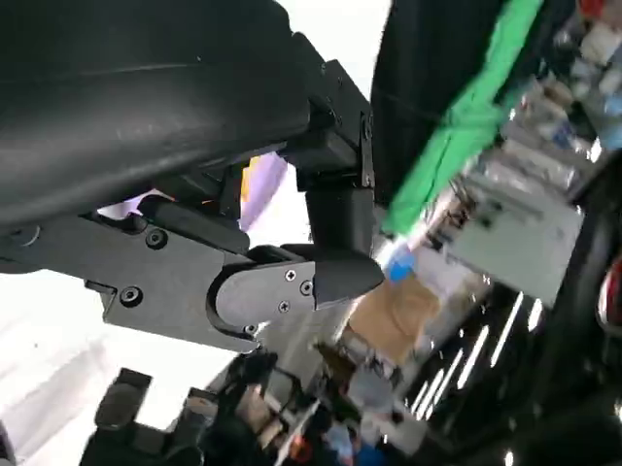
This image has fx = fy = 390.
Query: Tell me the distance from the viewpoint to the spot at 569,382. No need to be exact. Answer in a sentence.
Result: From where the picture was taken, the spot at 569,382 is about 3.0 metres away.
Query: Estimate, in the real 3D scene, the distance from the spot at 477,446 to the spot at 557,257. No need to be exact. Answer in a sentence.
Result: distance from the spot at 477,446 to the spot at 557,257 is roughly 3.3 metres
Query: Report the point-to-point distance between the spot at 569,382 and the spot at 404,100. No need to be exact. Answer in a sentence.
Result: From the spot at 569,382 to the spot at 404,100 it is 3.3 metres.
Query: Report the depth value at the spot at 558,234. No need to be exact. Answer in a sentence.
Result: Relative to the camera, the spot at 558,234 sits at a depth of 1.2 metres.
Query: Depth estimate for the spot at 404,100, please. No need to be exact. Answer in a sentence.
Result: From the viewpoint of this photo, the spot at 404,100 is 0.7 metres away.
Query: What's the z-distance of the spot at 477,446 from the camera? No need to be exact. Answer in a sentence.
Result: The estimated depth of the spot at 477,446 from the camera is 3.6 metres.
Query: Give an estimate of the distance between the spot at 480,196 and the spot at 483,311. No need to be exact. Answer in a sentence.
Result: The actual distance between the spot at 480,196 and the spot at 483,311 is close to 3.8 metres.
